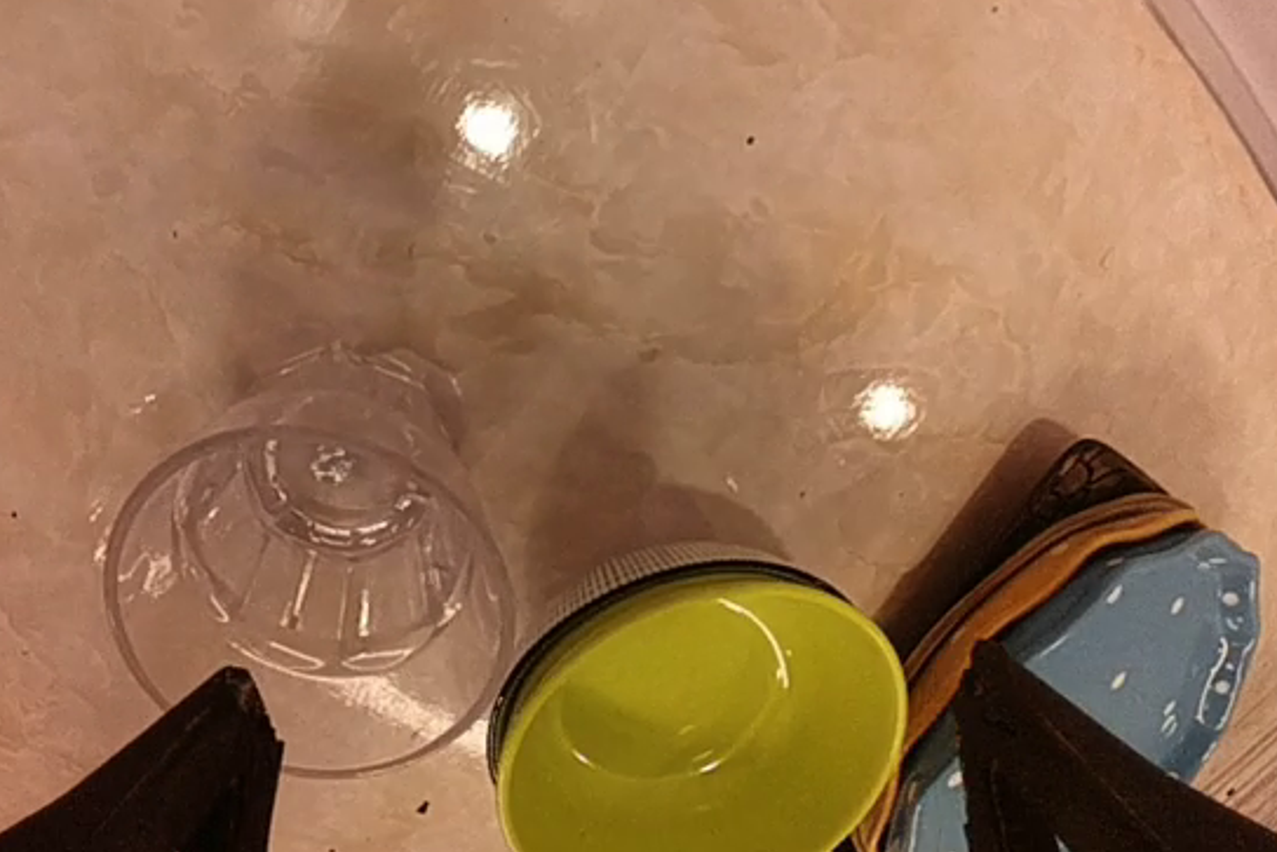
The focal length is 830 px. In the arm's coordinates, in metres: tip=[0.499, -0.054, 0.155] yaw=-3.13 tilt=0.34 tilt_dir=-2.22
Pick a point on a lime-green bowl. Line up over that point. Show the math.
Lime-green bowl: pixel (717, 724)
Where the gripper would land: (497, 387)
Offset right in the image ≈ 0.058 m
Offset up in the image ≈ -0.107 m
Image right, in the arm's axes = (cos(yaw), sin(yaw)) = (cos(-3.13), sin(-3.13)) = (-1.000, -0.012)
Image up, in the arm's axes = (-sin(yaw), cos(yaw)) = (0.012, -1.000)
Move = offset right * image right + offset up * image up = 0.058 * (-1.000, -0.012) + (-0.107) * (0.012, -1.000) = (-0.059, 0.106) m
New position = tip + move = (0.499, -0.054) + (-0.059, 0.106) = (0.440, 0.052) m
Length of the move = sqrt((-0.059)^2 + 0.106^2) = 0.121 m
Lined up before the move (within 0.02 m)? 0.121 >= 0.02, so no
